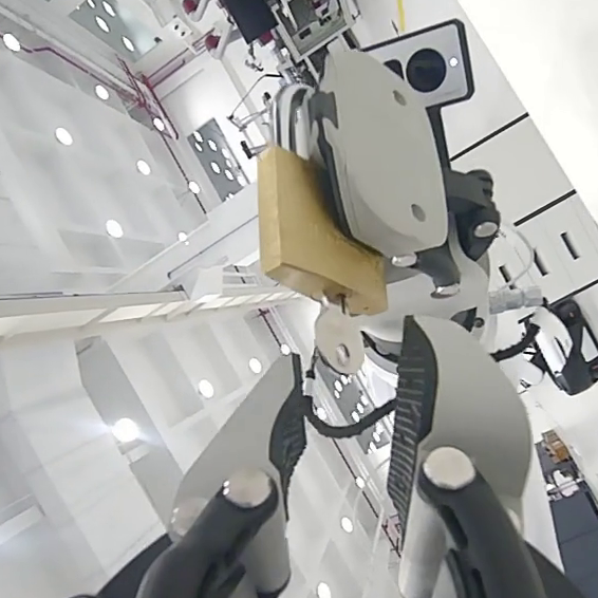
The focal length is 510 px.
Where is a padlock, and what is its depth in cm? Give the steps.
Position in the image: (306, 229)
Edges: (258, 182), (361, 314)
Size in the image = √((361 - 258)² + (314 - 182)²) = 167 px
Real size ≈ 4.3 cm
Distance from the camera = focal length · real size / size in the image = 510 · 4.3 / 167 = 13.1 cm
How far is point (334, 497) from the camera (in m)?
5.822
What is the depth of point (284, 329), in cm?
682.9
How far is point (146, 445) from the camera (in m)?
4.105
